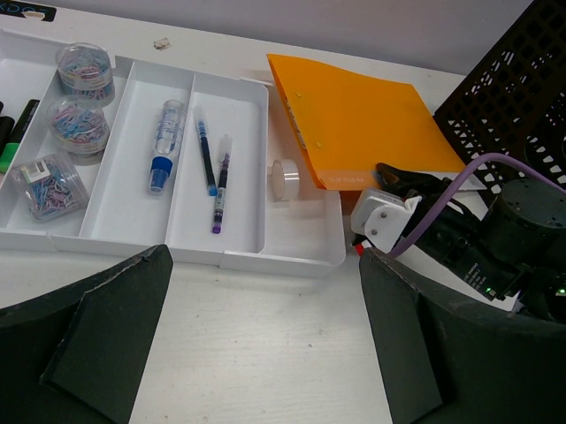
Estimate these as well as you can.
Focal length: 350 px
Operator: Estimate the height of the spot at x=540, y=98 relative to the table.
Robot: 14.6 centimetres
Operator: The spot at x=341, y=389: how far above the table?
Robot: 0.0 centimetres
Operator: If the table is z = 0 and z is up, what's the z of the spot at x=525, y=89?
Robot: 13.9 centimetres
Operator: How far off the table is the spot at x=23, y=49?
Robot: 2.2 centimetres
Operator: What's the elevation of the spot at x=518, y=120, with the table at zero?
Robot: 10.9 centimetres
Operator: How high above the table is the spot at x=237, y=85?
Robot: 3.1 centimetres
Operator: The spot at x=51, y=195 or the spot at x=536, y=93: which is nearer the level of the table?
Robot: the spot at x=51, y=195
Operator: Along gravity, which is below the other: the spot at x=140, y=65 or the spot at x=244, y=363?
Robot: the spot at x=244, y=363
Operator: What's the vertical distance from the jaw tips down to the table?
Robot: 23.3 centimetres
